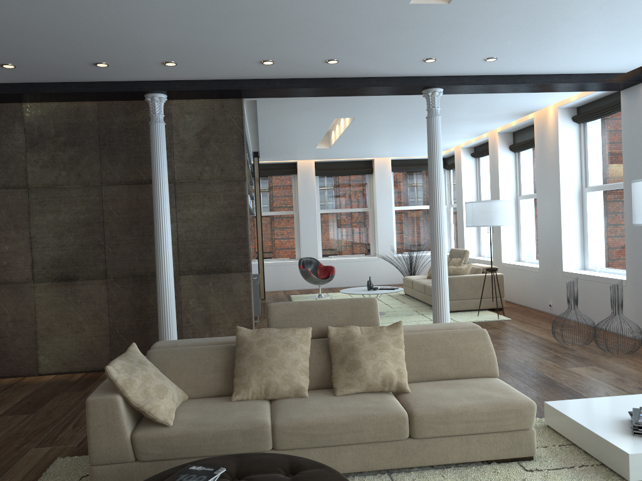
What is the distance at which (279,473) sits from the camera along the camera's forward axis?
8.33ft

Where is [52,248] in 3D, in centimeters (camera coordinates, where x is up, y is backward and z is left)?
(-9, -591, 285)

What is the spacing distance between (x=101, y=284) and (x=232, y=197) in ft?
5.54

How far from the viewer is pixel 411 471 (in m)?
3.20

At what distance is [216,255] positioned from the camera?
6.09m

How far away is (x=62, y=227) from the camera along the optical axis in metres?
5.92

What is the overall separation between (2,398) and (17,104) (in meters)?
2.99

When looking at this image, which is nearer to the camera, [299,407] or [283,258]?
[299,407]

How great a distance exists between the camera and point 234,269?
6.11 meters

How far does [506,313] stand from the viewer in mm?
8559

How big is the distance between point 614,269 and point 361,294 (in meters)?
3.45

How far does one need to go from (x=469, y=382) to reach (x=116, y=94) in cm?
438

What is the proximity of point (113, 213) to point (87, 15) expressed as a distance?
255 centimetres

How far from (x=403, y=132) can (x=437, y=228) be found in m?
3.81

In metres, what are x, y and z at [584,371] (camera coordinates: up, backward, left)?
(-1.23, -5.19, -2.46)

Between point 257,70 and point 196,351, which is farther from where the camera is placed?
point 257,70

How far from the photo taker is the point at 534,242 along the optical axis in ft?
30.9

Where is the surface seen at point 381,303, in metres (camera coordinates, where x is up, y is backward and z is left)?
(-1.14, -10.09, -1.10)

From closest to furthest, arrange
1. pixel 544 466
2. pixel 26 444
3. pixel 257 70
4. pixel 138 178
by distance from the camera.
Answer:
pixel 544 466 < pixel 26 444 < pixel 257 70 < pixel 138 178

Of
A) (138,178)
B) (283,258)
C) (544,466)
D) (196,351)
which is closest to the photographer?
(544,466)

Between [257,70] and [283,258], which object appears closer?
[257,70]

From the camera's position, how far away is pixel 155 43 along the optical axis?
448 cm

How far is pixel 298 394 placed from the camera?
3.49 meters
